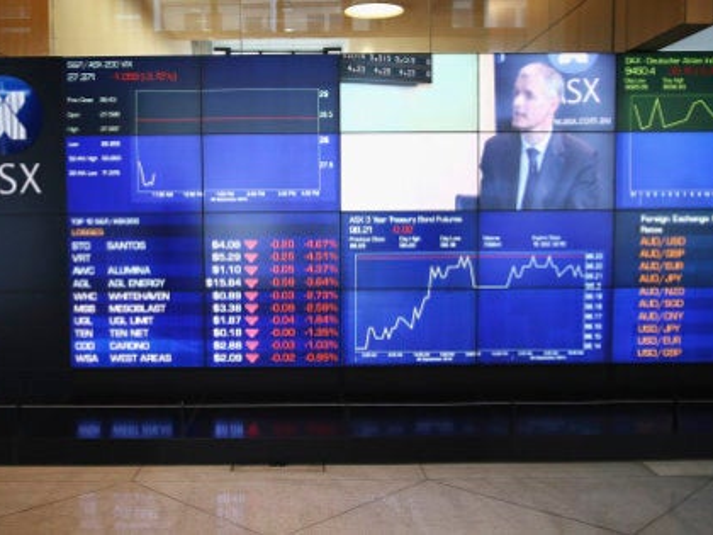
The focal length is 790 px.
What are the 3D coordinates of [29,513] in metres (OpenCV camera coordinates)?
(-1.87, 1.41, 4.37)

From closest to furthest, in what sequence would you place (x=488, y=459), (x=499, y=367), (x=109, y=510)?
(x=109, y=510) < (x=488, y=459) < (x=499, y=367)

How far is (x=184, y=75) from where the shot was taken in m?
6.01

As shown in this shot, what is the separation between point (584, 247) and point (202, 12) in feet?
11.9

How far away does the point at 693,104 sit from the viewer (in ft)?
20.8

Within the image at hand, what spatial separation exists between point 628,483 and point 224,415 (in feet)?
9.17

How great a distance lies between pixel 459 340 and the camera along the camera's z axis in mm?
6332

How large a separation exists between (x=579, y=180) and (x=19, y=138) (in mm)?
4382

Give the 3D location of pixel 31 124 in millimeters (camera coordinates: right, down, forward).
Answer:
(-2524, -1109, 5947)

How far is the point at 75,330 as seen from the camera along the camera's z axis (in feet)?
20.0

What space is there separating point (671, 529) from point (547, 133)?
310 centimetres

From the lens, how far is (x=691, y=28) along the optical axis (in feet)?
19.3

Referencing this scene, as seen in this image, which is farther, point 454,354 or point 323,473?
point 454,354

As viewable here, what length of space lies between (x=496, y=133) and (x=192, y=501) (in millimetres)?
3570

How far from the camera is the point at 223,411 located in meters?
5.92

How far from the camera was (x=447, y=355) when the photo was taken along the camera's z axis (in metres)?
6.34

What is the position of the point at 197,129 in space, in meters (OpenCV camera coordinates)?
(-1.23, -1.07, 6.05)

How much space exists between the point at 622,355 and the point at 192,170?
3.71 metres

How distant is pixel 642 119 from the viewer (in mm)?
6317

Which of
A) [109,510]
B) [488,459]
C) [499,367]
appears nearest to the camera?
[109,510]

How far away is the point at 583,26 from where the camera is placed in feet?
22.5

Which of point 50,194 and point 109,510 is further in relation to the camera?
point 50,194

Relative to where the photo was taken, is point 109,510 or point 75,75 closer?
point 109,510
